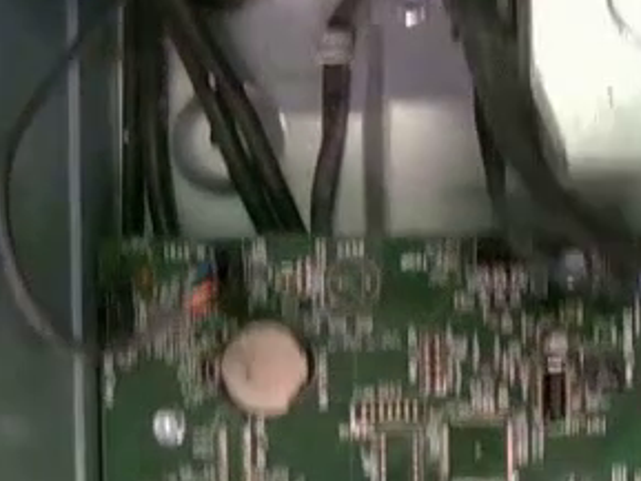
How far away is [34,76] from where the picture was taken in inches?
7.51

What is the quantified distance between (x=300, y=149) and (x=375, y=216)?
2.6 cm

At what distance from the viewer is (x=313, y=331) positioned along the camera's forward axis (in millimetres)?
207

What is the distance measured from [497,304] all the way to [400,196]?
38 millimetres

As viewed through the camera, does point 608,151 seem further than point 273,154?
No

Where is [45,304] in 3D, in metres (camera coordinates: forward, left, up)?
(0.193, 0.057, -0.014)

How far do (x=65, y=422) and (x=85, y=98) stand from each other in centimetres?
7.4

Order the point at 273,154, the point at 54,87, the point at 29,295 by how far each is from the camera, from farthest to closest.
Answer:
the point at 273,154 > the point at 54,87 > the point at 29,295

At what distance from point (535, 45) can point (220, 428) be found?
12.7cm

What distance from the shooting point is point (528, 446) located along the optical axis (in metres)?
0.20

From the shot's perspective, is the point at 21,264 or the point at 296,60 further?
the point at 296,60

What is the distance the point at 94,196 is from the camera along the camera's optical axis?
21.5cm

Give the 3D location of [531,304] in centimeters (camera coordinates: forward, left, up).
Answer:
(20.0, -4.9, -1.5)

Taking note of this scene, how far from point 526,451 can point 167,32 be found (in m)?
0.13

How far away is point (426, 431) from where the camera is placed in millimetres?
204

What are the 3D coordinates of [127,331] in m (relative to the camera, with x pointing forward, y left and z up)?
(0.211, 0.044, -0.021)

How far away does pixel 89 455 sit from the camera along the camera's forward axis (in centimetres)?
21.1

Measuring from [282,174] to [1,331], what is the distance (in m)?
0.08

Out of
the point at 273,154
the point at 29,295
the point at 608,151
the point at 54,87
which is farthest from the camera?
the point at 273,154

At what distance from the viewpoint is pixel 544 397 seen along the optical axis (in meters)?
0.19

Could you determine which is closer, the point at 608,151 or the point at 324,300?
the point at 608,151

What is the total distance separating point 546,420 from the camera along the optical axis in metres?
0.20

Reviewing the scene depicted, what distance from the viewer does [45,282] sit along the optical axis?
0.19 meters
